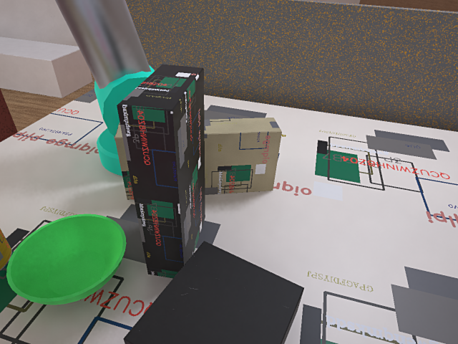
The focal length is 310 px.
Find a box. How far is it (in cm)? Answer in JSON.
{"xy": [167, 163], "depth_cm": 22.1}
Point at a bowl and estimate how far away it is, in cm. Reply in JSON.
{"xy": [66, 259], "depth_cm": 31.0}
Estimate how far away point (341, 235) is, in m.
0.36
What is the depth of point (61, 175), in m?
0.42
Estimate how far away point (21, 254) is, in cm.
28.4
